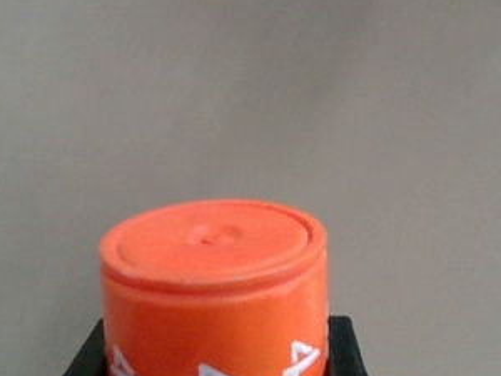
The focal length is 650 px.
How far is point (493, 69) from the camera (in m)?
0.306
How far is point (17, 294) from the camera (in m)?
0.245
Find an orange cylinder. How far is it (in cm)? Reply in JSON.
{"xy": [214, 286], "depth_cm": 10.7}
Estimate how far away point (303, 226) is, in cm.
13.0
